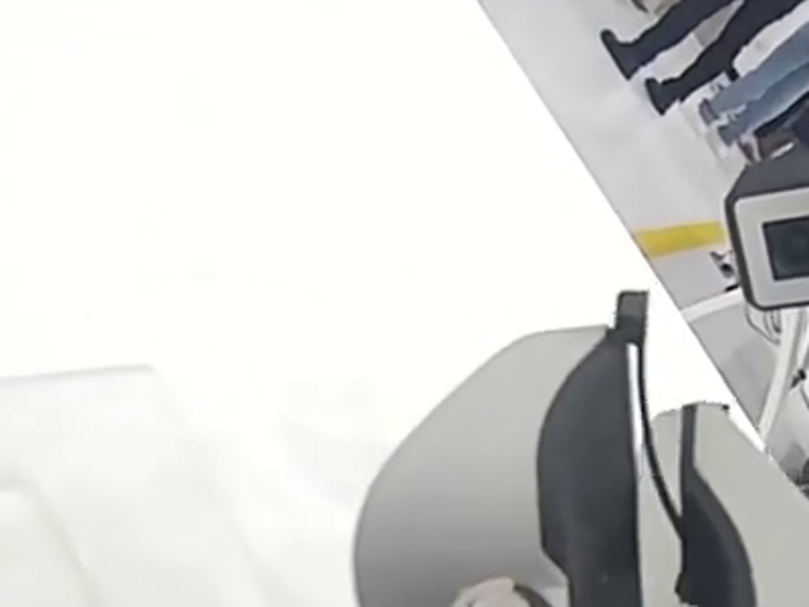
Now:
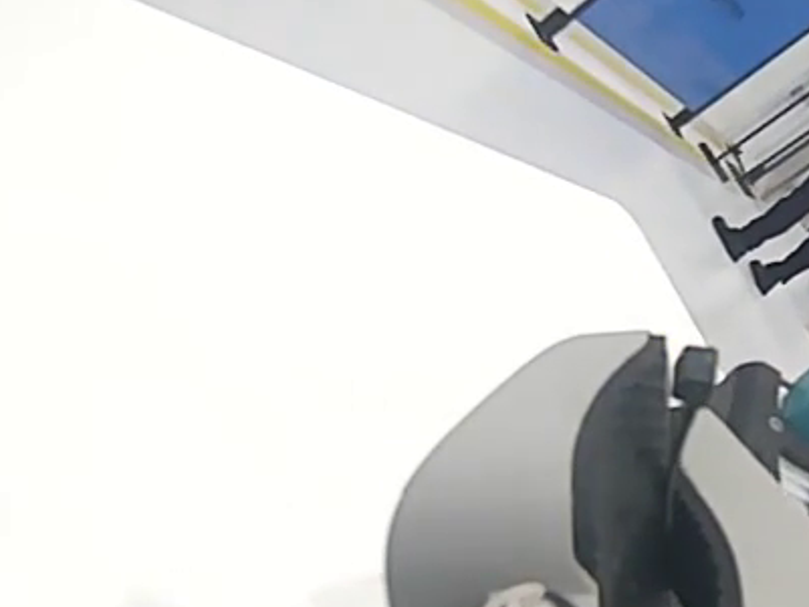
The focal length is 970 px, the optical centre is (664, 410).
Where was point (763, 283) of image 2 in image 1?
[659, 102]
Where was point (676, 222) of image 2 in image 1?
[561, 39]
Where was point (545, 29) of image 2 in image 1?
out of view
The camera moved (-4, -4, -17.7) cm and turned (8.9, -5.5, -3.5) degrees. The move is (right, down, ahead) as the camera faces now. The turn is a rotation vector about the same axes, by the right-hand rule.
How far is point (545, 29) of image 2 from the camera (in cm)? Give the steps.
Match in image 1: out of view, so can't triangulate
Estimated depth ≈ 346.9 cm
